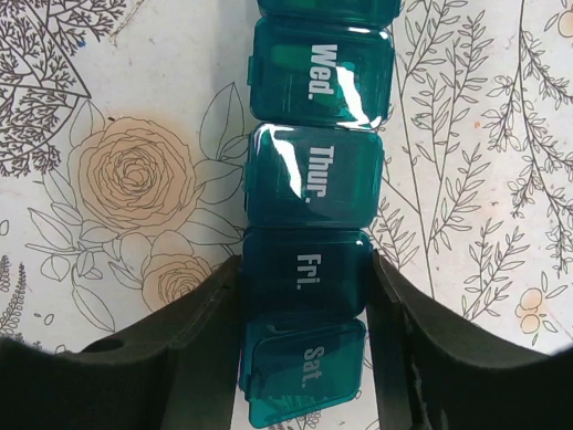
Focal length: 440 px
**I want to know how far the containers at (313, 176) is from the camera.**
0.121 metres

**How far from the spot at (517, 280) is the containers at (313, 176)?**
0.098 metres

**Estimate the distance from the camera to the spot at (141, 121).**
0.142 metres

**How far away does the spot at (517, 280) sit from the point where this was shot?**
0.162 metres

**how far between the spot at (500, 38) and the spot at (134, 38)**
0.121 metres

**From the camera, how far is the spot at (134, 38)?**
0.137 metres

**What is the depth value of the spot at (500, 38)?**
0.143 metres

